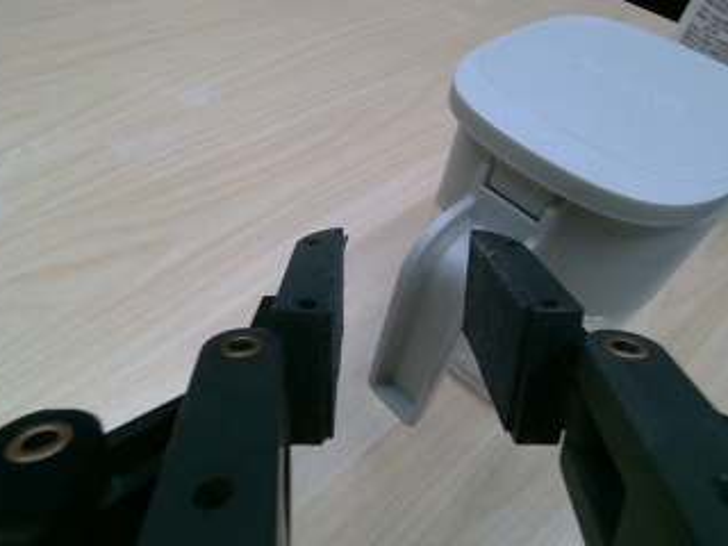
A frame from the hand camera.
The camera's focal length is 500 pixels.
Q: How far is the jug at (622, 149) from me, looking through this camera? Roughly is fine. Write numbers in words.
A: Eleven centimetres
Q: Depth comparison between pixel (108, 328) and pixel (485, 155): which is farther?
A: Pixel (108, 328)
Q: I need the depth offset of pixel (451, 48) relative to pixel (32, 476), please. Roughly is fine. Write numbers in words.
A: Thirty-three centimetres
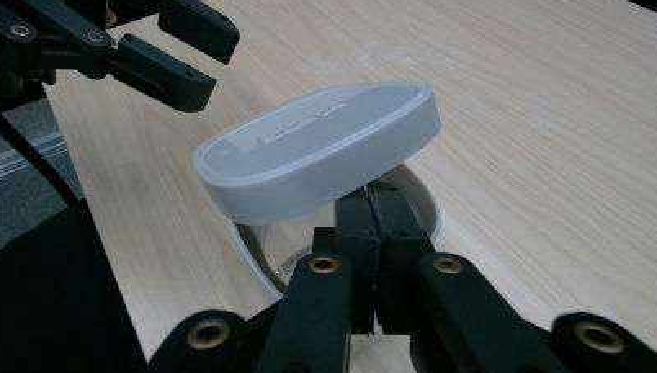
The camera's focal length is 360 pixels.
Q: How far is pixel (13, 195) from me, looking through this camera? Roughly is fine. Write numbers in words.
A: Ninety-eight centimetres
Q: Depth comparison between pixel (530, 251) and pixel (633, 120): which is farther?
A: Pixel (633, 120)
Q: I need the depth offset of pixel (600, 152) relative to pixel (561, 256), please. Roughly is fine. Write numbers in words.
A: Five centimetres
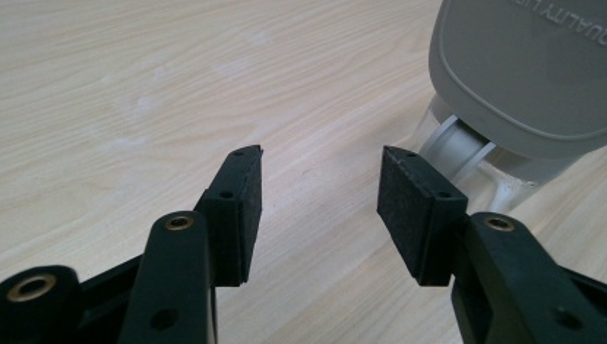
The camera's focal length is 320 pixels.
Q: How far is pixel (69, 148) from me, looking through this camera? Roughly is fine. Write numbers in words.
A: Twenty-two centimetres
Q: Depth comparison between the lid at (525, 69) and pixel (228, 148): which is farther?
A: Pixel (228, 148)
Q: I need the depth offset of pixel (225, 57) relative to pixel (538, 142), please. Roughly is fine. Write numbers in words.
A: Eighteen centimetres
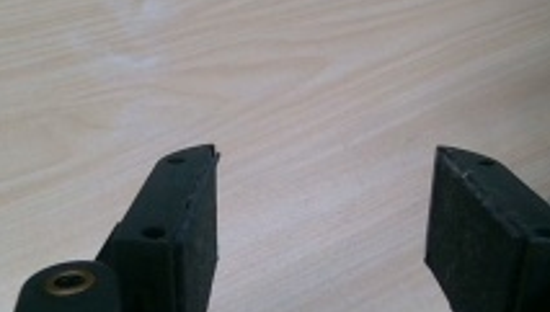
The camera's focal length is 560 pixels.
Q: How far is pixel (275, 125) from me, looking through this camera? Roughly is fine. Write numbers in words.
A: Twenty-four centimetres
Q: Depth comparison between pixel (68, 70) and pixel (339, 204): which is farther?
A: Pixel (68, 70)
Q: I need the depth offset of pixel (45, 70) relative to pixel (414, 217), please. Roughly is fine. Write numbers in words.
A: Three centimetres
